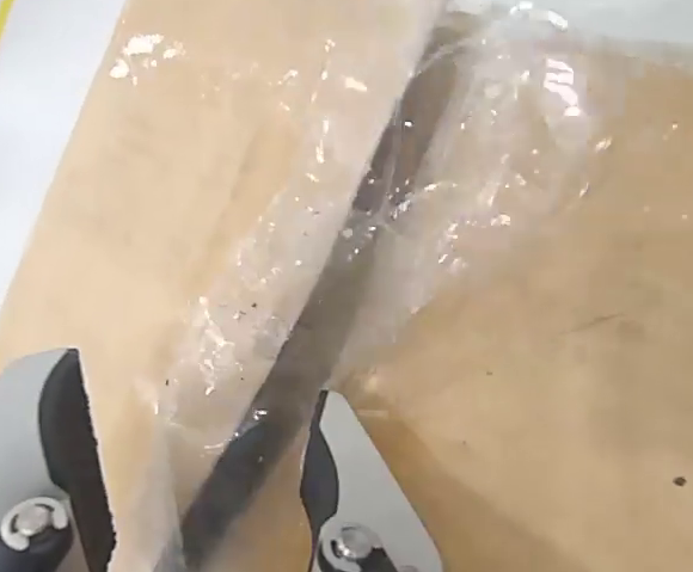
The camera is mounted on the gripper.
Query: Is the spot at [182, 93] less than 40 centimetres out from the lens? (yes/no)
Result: yes
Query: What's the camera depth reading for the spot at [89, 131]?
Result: 19.0 centimetres
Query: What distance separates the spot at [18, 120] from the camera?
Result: 167.7 centimetres
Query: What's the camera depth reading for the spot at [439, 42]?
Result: 14.6 centimetres
